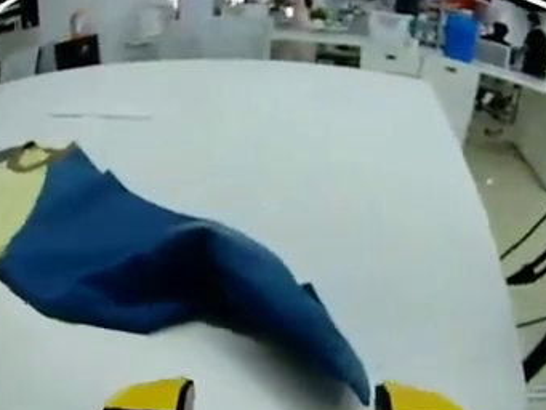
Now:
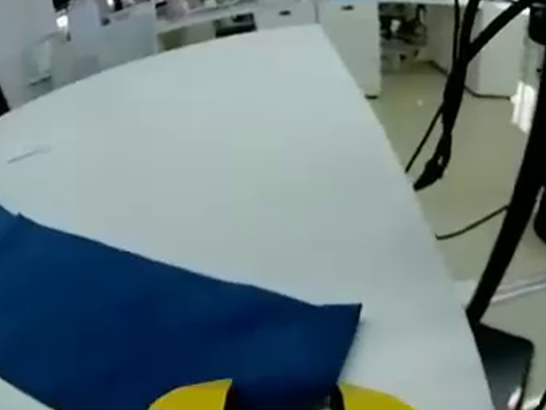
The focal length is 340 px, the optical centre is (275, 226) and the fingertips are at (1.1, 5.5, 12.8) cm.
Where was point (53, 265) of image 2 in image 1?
[137, 240]
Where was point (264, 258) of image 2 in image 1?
[341, 296]
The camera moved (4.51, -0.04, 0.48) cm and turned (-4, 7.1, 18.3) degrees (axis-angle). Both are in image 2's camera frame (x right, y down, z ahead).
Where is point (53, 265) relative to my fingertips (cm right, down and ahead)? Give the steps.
Same point in image 1: (137, 240)
Lens distortion: too large to triangulate
Estimated depth ≈ 21.1 cm
Right of the camera ≈ -16.3 cm
Down from the camera ≈ 2.9 cm
From the fingertips = (right, down, depth) − fingertips = (-16.3, 2.9, 21.1) − (1.1, 5.5, 12.8) = (-17.4, -2.6, 8.3) cm
If I closed now, would that point be between the fingertips? no
